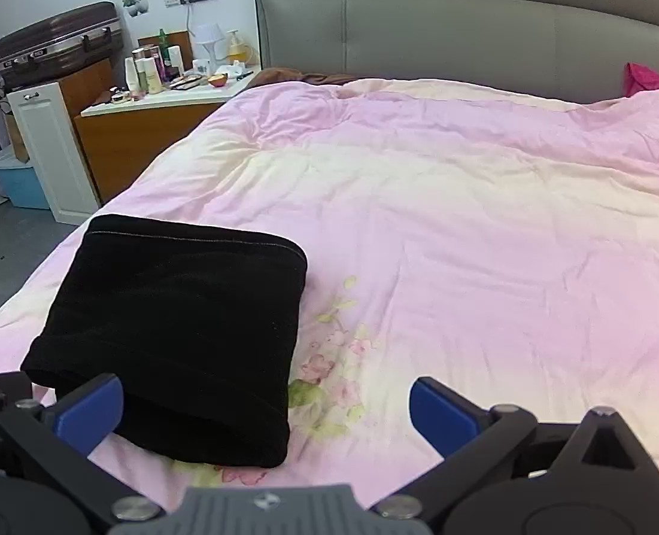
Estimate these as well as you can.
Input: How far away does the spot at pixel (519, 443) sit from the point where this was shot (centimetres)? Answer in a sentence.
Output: The spot at pixel (519, 443) appears at a camera distance of 7.8 centimetres.
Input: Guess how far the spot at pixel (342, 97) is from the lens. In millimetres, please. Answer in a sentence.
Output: The z-distance from the camera to the spot at pixel (342, 97) is 1084 millimetres.
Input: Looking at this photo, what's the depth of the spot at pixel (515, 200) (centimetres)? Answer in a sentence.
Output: Along the camera's viewing axis, the spot at pixel (515, 200) is 66.6 centimetres out.
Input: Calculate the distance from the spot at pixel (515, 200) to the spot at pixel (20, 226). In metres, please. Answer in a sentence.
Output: The actual distance between the spot at pixel (515, 200) and the spot at pixel (20, 226) is close to 2.273 metres.
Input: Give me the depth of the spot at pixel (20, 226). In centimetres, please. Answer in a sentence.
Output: Relative to the camera, the spot at pixel (20, 226) sits at a depth of 191.6 centimetres.
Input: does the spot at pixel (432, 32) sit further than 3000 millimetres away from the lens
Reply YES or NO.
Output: NO
